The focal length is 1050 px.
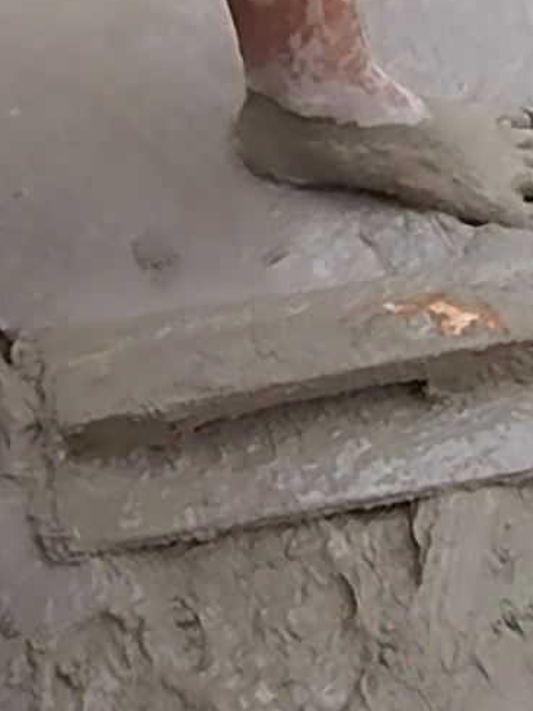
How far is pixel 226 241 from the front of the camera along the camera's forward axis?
0.744 m

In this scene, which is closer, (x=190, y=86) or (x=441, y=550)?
(x=441, y=550)

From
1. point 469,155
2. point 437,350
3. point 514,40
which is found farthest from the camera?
point 514,40

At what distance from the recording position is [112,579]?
62.7cm

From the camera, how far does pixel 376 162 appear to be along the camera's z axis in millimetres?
721

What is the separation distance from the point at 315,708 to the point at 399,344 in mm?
216

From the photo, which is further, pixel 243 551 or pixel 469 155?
pixel 469 155

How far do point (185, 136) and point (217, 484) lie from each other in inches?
11.42

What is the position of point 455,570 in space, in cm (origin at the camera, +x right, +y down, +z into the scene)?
(11.4, 13.0, 62.3)

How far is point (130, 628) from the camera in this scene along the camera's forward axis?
2.021 feet

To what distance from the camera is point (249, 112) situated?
2.483 ft

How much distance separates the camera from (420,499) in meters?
0.645

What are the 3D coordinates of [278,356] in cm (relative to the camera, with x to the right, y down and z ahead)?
(0.8, 0.1, 61.9)

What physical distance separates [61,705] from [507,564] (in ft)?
0.904

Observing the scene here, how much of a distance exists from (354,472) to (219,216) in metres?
0.223

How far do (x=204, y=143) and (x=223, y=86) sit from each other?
2.00 inches

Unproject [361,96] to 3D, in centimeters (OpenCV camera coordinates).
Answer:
(6.3, -17.0, 69.6)

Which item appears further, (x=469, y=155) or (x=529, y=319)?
(x=469, y=155)

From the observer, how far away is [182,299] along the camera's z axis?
0.722 meters

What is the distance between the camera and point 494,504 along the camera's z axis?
650 millimetres

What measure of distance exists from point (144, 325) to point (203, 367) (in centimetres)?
11.2

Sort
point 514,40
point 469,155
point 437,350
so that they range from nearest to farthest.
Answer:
1. point 437,350
2. point 469,155
3. point 514,40

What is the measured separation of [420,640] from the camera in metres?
0.607
